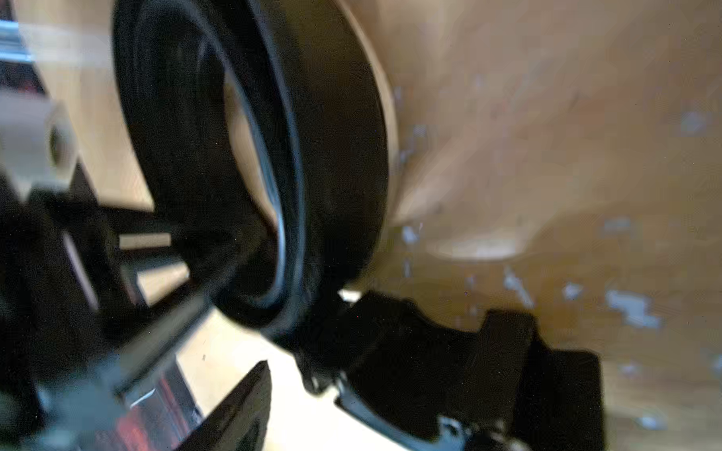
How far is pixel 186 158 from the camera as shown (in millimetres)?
132

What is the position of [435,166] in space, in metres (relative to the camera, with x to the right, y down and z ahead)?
(0.023, -0.017, 0.082)

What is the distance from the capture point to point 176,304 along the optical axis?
0.320 ft

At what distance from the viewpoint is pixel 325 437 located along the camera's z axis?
0.192 meters

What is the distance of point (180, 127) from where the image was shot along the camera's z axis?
12.8 cm

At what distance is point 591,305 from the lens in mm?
69

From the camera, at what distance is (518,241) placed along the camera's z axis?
74 mm

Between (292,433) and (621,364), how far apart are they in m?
0.244

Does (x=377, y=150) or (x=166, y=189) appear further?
(x=166, y=189)

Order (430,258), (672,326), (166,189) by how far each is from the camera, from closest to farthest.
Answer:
(672,326) < (430,258) < (166,189)

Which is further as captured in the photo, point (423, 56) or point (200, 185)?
point (200, 185)

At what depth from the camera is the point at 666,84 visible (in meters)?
0.050

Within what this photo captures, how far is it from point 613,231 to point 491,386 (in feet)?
0.144

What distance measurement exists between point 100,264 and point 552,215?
0.138 meters

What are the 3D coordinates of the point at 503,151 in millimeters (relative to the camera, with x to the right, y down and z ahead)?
(37, -18, 70)

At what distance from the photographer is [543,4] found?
0.057 metres

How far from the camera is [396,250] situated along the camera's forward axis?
0.101 m

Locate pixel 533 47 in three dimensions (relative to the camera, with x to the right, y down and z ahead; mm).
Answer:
(39, -38, 60)

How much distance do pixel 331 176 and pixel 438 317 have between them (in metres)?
0.063

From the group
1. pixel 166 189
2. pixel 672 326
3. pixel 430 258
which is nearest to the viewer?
pixel 672 326

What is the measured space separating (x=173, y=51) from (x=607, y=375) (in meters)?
0.184

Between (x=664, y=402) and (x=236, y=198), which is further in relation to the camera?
(x=236, y=198)
